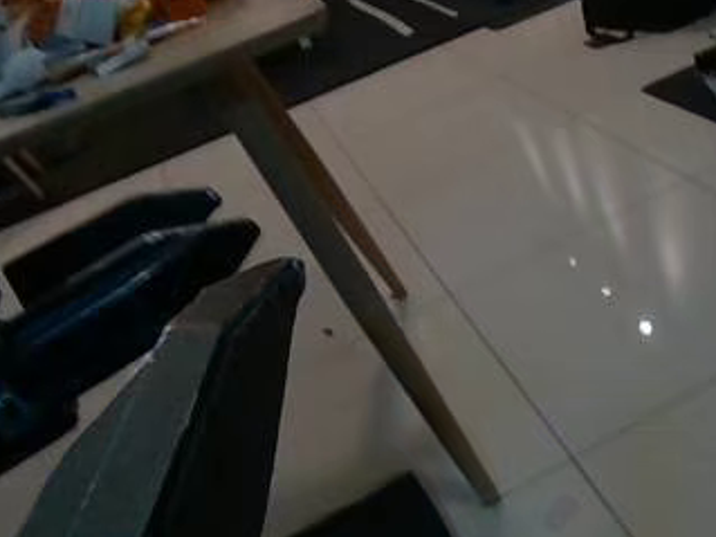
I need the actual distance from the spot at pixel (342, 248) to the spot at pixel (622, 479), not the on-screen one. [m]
Around 0.47 meters

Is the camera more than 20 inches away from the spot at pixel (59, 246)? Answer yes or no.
No

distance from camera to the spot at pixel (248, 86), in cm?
Around 108 centimeters

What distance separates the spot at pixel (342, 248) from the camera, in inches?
Around 45 inches

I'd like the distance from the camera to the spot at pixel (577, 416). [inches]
Around 52 inches

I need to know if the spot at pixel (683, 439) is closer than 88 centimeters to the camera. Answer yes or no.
No

